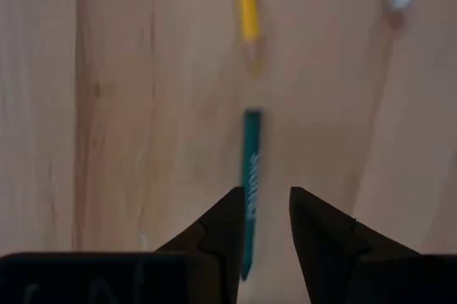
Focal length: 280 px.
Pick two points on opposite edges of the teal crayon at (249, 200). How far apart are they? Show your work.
True size ~ 8.6 cm
Opposite edges: (246, 278), (253, 110)
Size in pixels = sqrt((253 - 246)**2 + (278 - 110)**2) = 168 px
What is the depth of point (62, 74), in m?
0.12
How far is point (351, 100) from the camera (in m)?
0.13
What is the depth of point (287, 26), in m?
0.12
